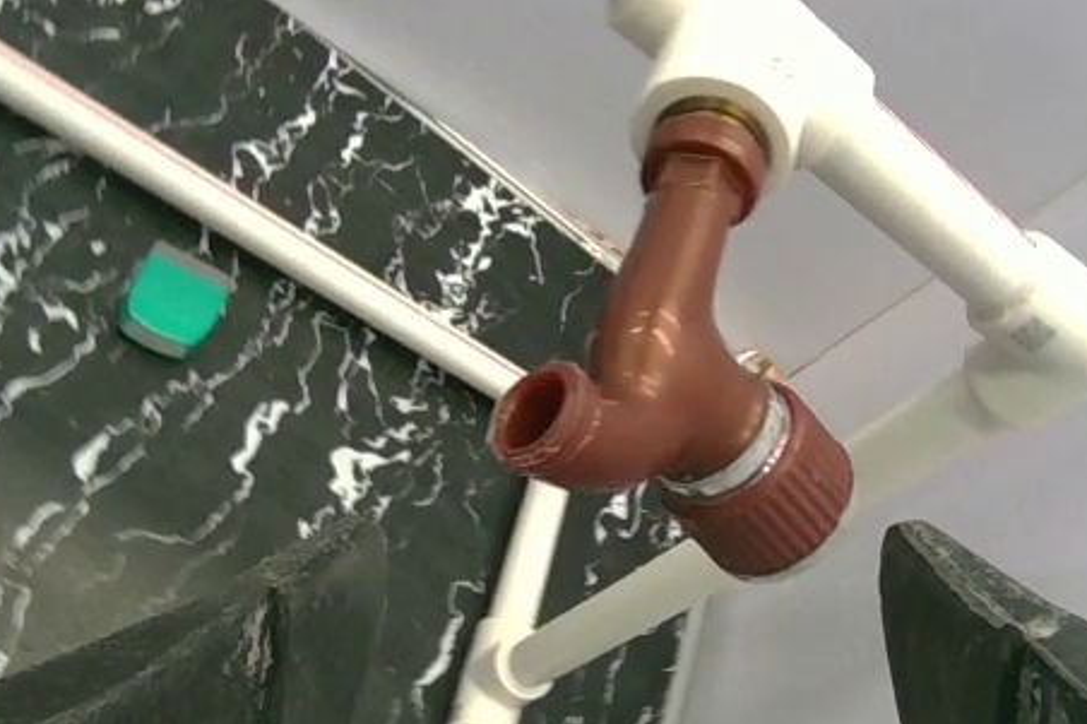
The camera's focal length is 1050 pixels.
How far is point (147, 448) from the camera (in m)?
0.503
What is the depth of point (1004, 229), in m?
0.287
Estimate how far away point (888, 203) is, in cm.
27.2
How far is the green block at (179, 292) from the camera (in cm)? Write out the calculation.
Actual size ~ 5.4 cm
Endpoints: (151, 348), (197, 257)
Size in pixels = sqrt((197 - 151)**2 + (348 - 257)**2) = 102 px
Depth = focal length * actual size / size in pixels = 1050 * 5.4 / 102 = 55.6 cm
